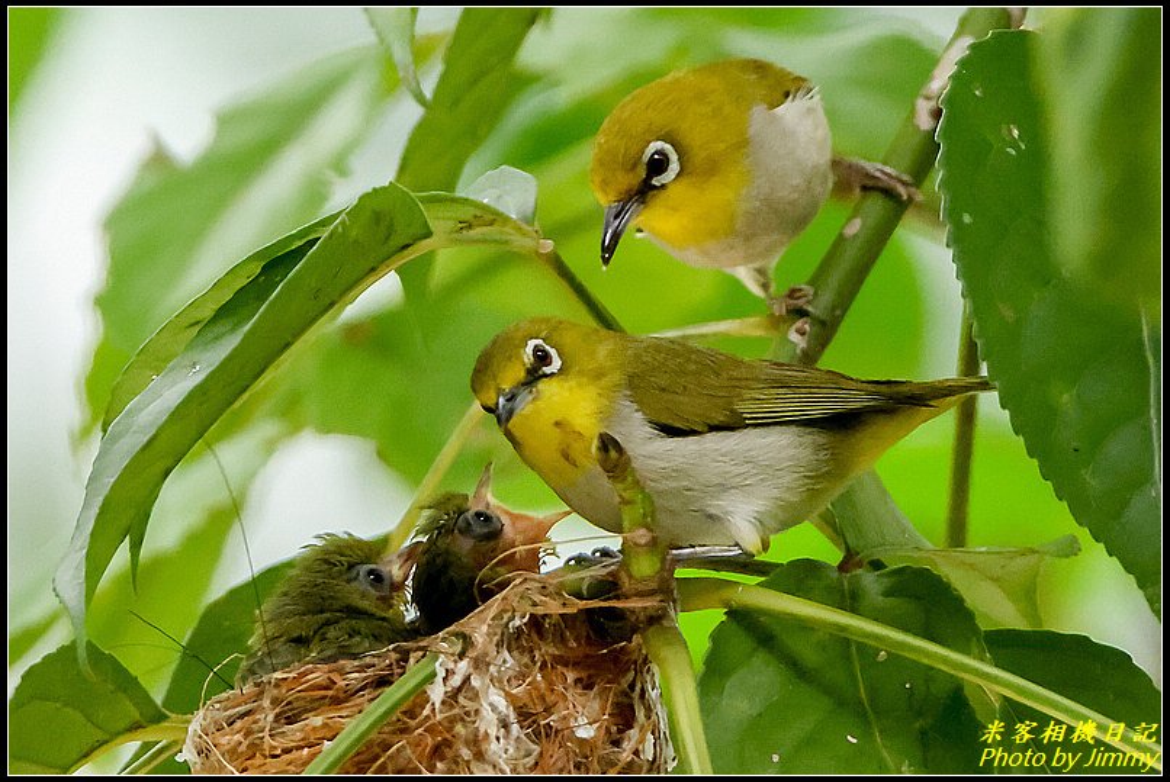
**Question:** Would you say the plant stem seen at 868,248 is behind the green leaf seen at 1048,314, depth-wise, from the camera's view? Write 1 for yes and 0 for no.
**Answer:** 1

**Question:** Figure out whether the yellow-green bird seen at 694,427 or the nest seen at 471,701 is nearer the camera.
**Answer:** nest

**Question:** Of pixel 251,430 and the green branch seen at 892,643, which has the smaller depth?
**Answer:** green branch seen at 892,643

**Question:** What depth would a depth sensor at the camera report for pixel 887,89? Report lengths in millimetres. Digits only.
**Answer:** 480

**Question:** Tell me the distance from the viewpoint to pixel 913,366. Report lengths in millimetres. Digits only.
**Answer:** 530

